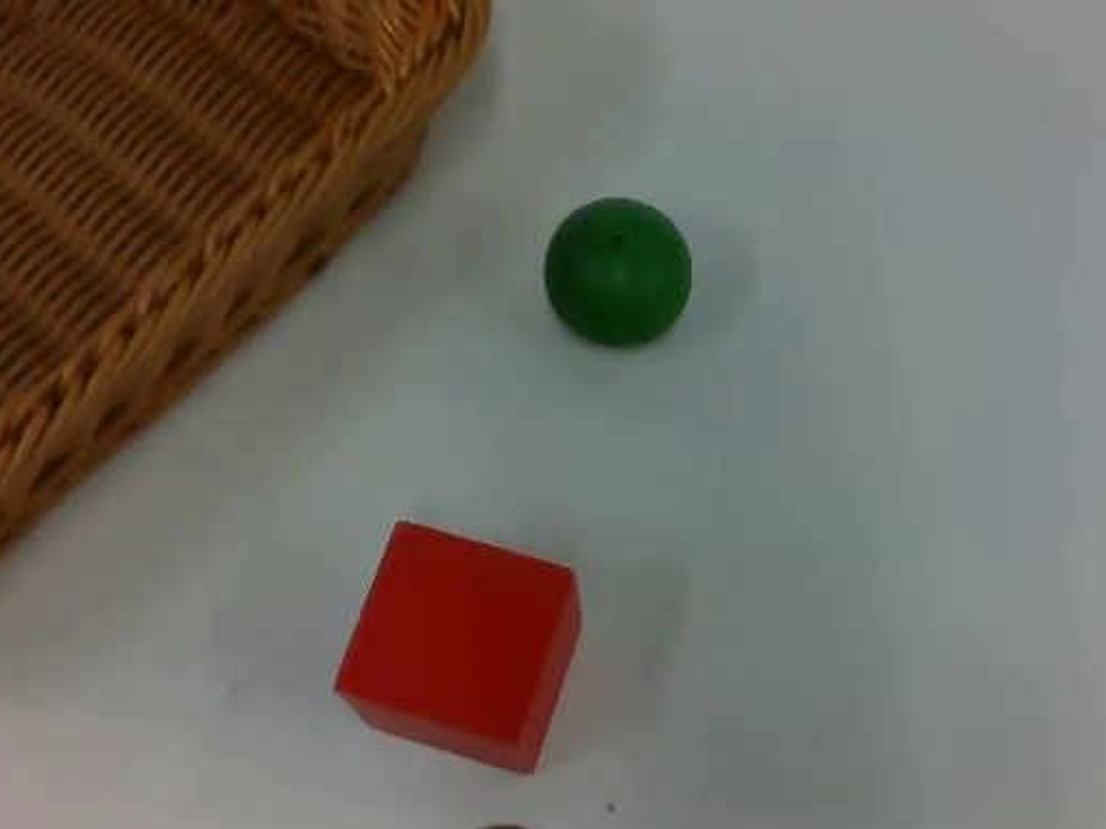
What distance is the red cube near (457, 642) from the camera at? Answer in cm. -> 33.5 centimetres
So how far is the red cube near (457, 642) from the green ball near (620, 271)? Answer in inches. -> 4.9 inches
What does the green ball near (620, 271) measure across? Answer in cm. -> 4.4 centimetres
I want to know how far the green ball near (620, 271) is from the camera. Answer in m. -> 0.385 metres
